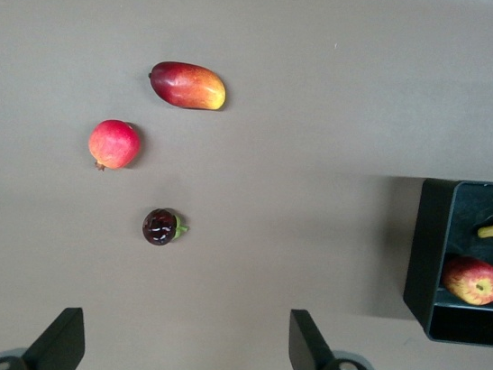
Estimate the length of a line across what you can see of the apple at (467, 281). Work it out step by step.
Actual size ≈ 7.1 cm
Edges: (467, 256), (467, 302)
Apparent size = 302 − 256 = 46 px
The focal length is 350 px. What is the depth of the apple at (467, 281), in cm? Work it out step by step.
Depth = focal length × actual size / apparent size = 350 × 7.1 / 46 = 54.0 cm
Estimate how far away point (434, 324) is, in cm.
54.7
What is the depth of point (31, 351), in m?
0.12
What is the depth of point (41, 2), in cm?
58.2
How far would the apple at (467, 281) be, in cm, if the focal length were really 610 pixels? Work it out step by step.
Depth = focal length × actual size / apparent size = 610 × 7.1 / 46 = 94.2 cm
